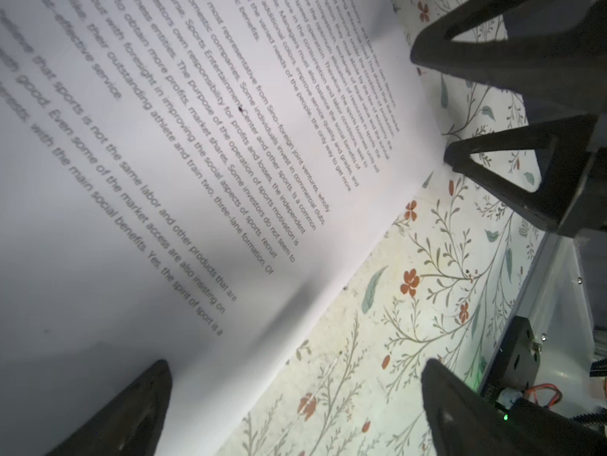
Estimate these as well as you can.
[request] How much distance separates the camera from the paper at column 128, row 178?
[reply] 8.9 cm
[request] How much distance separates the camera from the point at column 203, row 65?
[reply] 10.3 cm
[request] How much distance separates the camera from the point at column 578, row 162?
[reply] 15.9 cm
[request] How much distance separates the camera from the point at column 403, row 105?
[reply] 17.3 cm
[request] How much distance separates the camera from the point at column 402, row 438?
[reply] 17.5 cm
